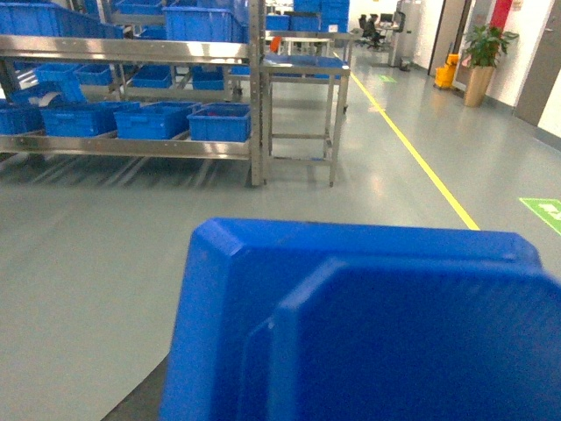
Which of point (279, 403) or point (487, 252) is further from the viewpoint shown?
point (487, 252)

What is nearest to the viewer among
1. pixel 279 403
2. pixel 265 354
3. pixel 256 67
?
pixel 279 403

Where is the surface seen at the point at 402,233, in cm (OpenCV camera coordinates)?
(2.6, 0.3, 8.0)

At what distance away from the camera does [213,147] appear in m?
2.152

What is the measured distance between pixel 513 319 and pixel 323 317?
0.031m

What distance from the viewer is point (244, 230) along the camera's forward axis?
0.248 ft

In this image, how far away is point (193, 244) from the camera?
85 millimetres

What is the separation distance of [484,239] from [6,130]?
275.3cm

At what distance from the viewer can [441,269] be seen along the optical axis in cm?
5.5

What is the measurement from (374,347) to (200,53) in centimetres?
208.5

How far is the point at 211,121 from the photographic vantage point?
211.0 cm

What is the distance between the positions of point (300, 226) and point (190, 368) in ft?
0.124

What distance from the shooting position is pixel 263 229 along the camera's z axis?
0.251 feet

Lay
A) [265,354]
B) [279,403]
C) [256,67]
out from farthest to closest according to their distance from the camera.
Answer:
[256,67], [265,354], [279,403]

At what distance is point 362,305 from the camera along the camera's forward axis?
51 mm

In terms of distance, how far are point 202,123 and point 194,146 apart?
152 mm

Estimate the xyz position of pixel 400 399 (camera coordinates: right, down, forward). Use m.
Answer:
(0.017, 0.027, 0.053)

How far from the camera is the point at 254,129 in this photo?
2227 millimetres

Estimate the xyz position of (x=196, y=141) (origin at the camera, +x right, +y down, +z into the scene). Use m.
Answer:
(-0.557, -0.473, 2.136)

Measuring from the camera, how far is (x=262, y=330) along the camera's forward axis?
70 millimetres

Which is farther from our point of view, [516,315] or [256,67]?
[256,67]

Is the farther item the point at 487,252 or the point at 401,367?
the point at 487,252

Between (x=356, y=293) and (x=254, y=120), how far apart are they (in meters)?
2.248
